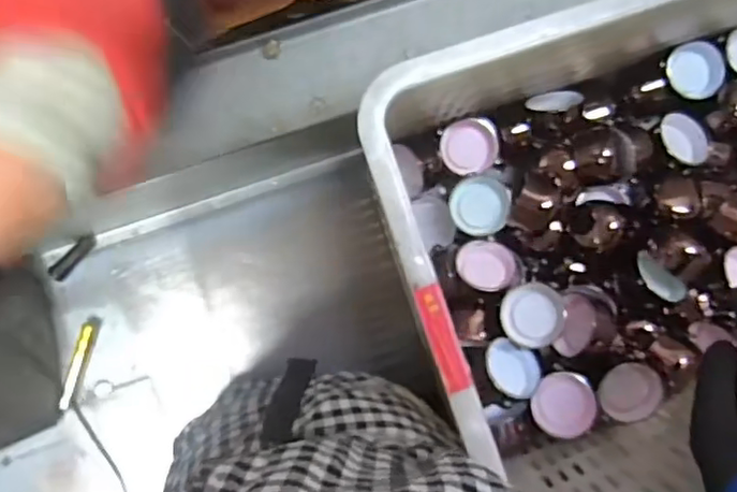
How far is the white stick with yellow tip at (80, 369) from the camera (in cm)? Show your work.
Edges: (93, 315), (64, 411)
Actual span ≈ 11.0 cm
Apparent span = sqrt((93 - 64)^2 + (411 - 315)^2) = 100 px
Focal length ≈ 660 px
Depth = focal length * actual span / apparent span = 660 * 11.0 / 100 = 72.6 cm
